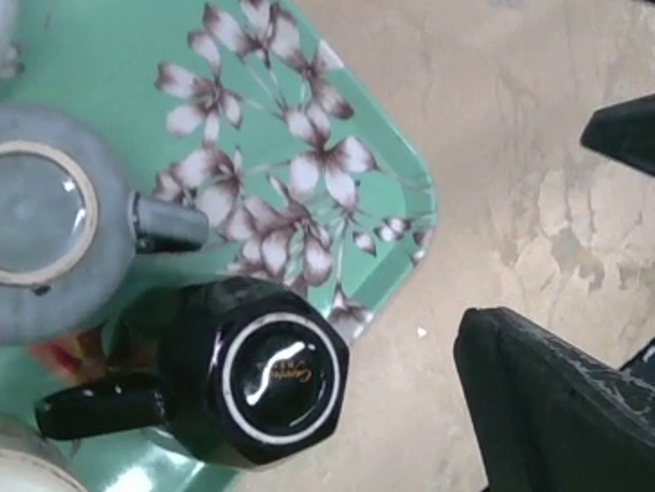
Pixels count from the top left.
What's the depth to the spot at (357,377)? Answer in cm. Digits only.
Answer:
43.2
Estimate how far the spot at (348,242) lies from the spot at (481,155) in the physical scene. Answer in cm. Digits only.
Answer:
11.3
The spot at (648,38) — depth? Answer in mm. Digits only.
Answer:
562
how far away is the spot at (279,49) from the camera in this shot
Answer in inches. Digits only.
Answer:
16.6
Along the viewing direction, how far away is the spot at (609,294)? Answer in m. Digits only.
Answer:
0.520
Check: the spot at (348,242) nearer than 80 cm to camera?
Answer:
Yes.
